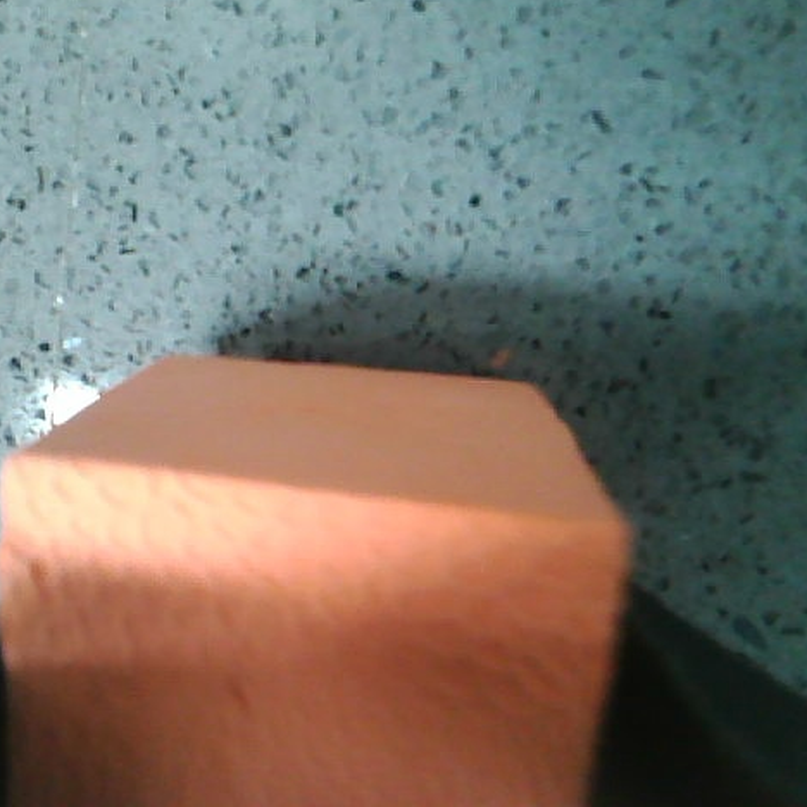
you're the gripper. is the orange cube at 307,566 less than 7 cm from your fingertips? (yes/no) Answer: yes
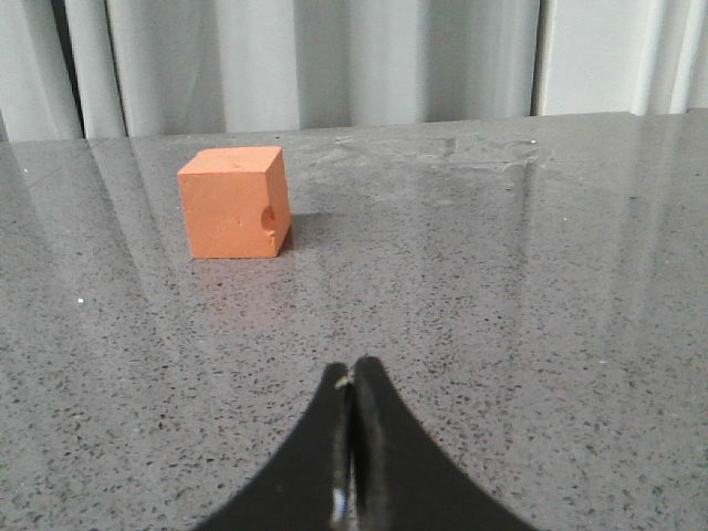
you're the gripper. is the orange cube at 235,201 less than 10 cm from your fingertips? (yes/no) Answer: no
